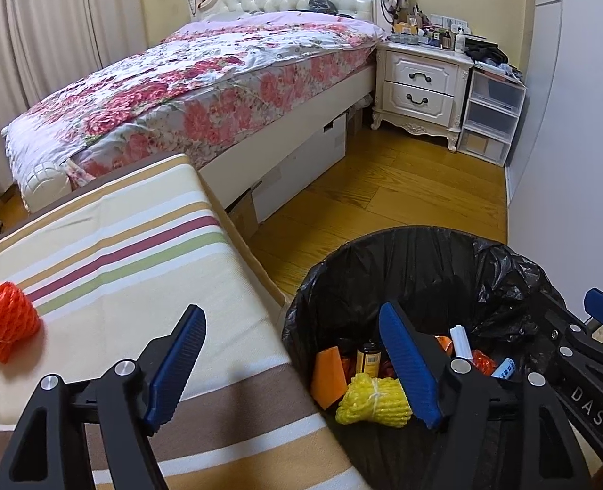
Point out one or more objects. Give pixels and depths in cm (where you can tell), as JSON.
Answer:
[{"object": "orange net", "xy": [2, 323]}, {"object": "orange wrapper", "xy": [328, 372], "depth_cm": 25.4}, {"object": "flowered bed", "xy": [212, 93], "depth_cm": 60.7}, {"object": "white nightstand", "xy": [422, 93], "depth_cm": 132.9}, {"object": "striped table", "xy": [122, 286], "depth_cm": 16.9}, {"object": "black-lined trash bin", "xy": [420, 257], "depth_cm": 29.3}]

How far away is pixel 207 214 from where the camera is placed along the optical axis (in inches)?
8.39

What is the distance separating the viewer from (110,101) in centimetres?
49.0

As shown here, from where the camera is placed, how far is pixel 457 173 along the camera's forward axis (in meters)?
1.33

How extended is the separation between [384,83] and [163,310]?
166.6cm

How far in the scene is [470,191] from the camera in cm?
123.2

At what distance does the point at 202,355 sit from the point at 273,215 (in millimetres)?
1043

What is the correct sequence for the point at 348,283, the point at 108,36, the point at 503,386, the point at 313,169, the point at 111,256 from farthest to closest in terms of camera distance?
the point at 108,36 > the point at 313,169 > the point at 348,283 > the point at 111,256 > the point at 503,386

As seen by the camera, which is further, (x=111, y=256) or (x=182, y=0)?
(x=182, y=0)

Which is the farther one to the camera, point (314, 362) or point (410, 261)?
point (410, 261)

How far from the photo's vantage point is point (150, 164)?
11.05 inches

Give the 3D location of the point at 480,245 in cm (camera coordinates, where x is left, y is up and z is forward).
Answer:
(-19.8, -0.2, 27.6)

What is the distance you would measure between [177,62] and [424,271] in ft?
3.05

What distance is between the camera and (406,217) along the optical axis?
112.3 cm

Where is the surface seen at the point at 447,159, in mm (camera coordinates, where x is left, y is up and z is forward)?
(-824, 475, 1430)

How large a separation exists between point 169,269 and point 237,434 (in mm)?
114

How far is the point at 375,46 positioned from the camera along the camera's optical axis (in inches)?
48.95

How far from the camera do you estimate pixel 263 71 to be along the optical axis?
722 millimetres
